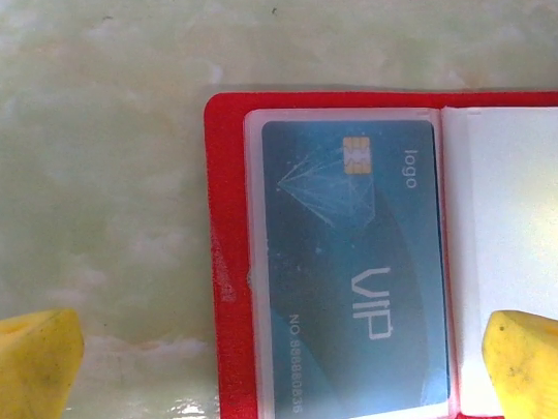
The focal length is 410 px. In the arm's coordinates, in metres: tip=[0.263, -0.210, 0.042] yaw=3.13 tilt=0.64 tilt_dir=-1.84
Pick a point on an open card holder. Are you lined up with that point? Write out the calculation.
Open card holder: at (220, 241)
Where the gripper would land if lowered vertically: (268, 291)
Offset right in the image ≈ -0.014 m
Offset up in the image ≈ 0.014 m
Image right, in the arm's axes = (cos(yaw), sin(yaw)) = (cos(3.13), sin(3.13)) = (-1.000, 0.012)
Image up, in the arm's axes = (-sin(yaw), cos(yaw)) = (-0.012, -1.000)
Move = offset right × image right + offset up × image up = -0.014 × (-1.000, 0.012) + 0.014 × (-0.012, -1.000) = (0.014, -0.014) m
Target = tip + move = (0.263, -0.210) + (0.014, -0.014) = (0.277, -0.224) m
Distance to move = √(0.014² + (-0.014)²) = 0.01980 m
Lined up (within 0.02 m)? 0.01980 < 0.02, so yes
